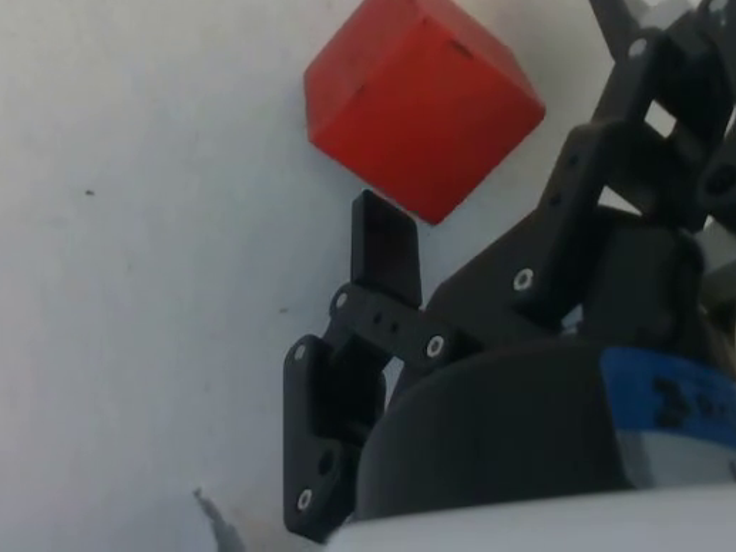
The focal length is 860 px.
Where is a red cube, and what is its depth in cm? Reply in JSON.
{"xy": [420, 103], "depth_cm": 23.8}
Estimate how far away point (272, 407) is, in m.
0.358
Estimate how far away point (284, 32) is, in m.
0.273
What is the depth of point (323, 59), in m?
0.272
